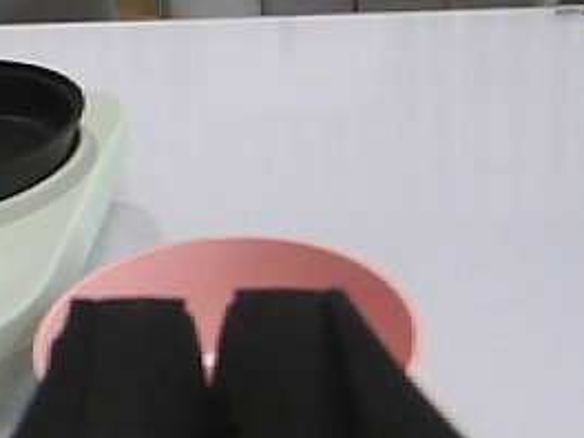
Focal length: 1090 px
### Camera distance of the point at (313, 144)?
approx. 26.3 inches

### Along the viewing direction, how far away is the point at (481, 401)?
approx. 17.5 inches

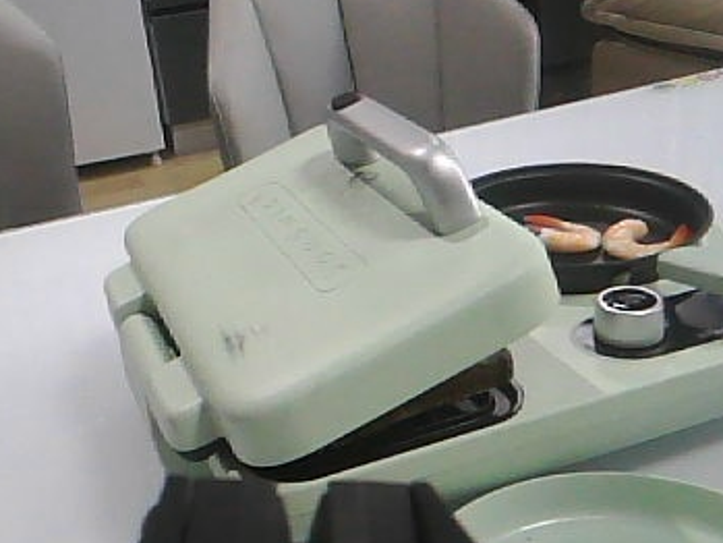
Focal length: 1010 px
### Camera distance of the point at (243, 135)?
approx. 53.0 inches

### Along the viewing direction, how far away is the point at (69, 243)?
approx. 33.9 inches

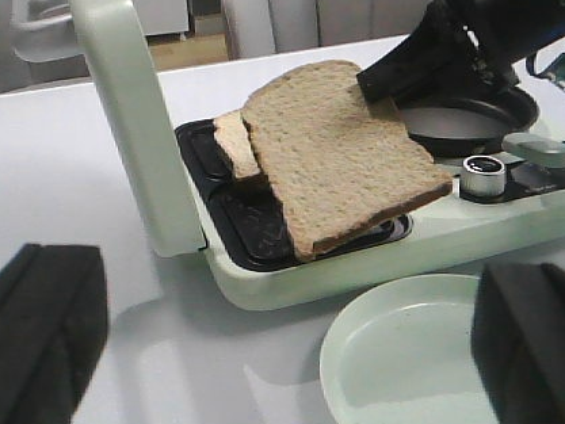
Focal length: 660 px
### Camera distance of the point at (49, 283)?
approx. 3.8 inches

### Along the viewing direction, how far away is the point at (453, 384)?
approx. 16.9 inches

